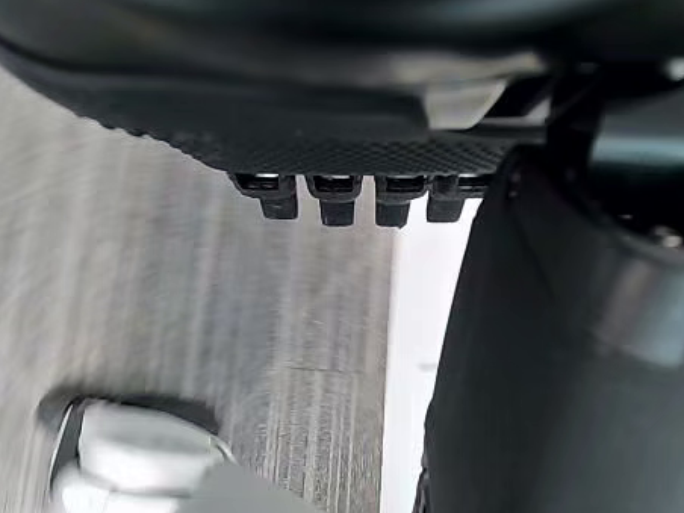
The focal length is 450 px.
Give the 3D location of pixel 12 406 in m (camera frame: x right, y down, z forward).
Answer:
(-0.370, 0.170, 0.514)

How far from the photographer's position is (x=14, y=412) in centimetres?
51.3

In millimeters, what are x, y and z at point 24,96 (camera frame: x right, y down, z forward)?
(-389, -196, 592)

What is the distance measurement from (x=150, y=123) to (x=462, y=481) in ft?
0.220

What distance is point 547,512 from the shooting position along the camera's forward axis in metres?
0.050

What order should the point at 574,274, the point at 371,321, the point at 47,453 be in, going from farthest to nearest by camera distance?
the point at 371,321
the point at 47,453
the point at 574,274

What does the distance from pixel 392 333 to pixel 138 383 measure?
1.140 ft

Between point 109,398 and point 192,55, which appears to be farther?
point 109,398

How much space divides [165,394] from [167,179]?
11.10 inches

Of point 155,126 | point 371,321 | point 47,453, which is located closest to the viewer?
point 155,126

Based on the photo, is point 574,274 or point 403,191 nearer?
point 574,274

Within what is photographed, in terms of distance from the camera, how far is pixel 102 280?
0.572 meters

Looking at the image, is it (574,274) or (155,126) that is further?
(155,126)

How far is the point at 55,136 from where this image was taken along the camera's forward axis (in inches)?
23.34

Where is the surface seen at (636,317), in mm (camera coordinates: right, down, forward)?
(27, 6, 41)

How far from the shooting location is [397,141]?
0.063 m

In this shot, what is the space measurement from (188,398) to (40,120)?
391 mm

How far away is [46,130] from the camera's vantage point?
23.28 inches

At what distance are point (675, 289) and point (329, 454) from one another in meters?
0.637

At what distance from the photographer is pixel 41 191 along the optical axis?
57.3 cm

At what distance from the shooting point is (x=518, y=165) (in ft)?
0.173

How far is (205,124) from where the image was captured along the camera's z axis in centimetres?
6.4

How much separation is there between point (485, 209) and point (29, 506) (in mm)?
648
